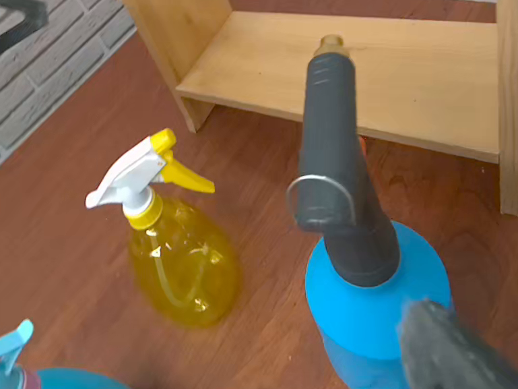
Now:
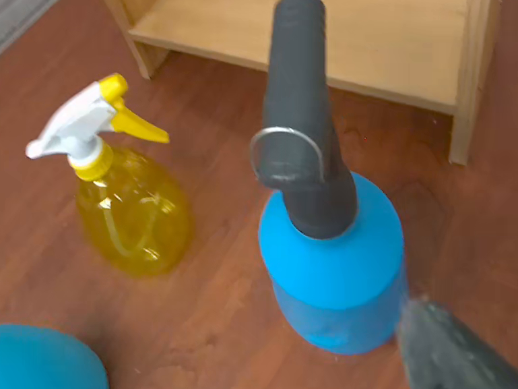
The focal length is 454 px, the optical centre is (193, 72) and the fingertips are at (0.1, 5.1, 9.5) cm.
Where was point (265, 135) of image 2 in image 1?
[300, 182]
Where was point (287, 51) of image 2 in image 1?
[319, 105]
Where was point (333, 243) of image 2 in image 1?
[377, 291]
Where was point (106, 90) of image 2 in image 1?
[156, 143]
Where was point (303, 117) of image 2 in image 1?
[335, 166]
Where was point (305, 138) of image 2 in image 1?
[337, 185]
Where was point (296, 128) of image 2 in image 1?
[328, 176]
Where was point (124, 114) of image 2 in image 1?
[173, 165]
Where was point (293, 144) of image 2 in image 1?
[326, 190]
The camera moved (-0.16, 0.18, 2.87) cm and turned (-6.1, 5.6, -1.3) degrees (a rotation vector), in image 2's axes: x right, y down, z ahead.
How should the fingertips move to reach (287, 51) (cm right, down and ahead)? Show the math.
Match in image 1: (319, 105)
Lens distortion: small
Corrected for the turn = (319, 105) rotated by (6.1, -5.6, 1.3) degrees = (272, 59)
Parallax in x = 272 - 287 = -15 px
Pixels from centre = 272 - 193 = 79 px
Depth = (focal length * move right - pixels from centre * move ahead) / parallax = (454 * (-0.16) - 79 * 2.87) / (-15) = (-72.64 - 226.73) / (-15) = -299.37 / (-15) = 20.0 cm
Right of the camera = (x - centre x) * depth / focal length = (287 - 193) * 20.0 / 454 = 4.1 cm
Down from the camera = (y - centre y) * depth / focal length = (51 - 72) * 20.0 / 454 = -0.9 cm
Offset = (right, down, depth) - fingertips = (4.1, -0.9, 20.0) - (0.1, 5.1, 9.5) = (4.0, -6.0, 10.5) cm
If I closed now, would that point be between the fingertips? no
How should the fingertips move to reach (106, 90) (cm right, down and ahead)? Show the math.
Match in image 1: (156, 143)
Lens distortion: small
Corrected for the turn = (156, 143) rotated by (6.1, -5.6, 1.3) degrees = (110, 93)
Parallax in x = 110 - 106 = 4 px, too small to triangulate
Depth ≈ 30.9 cm
Right of the camera = (x - centre x) * depth / focal length = (106 - 193) * 30.9 / 454 = -5.9 cm
Down from the camera = (y - centre y) * depth / focal length = (90 - 72) * 30.9 / 454 = 1.2 cm
Offset = (right, down, depth) - fingertips = (-5.9, 1.2, 30.9) - (0.1, 5.1, 9.5) = (-6.0, -3.9, 21.4) cm
If I closed now, would that point be between the fingertips? no
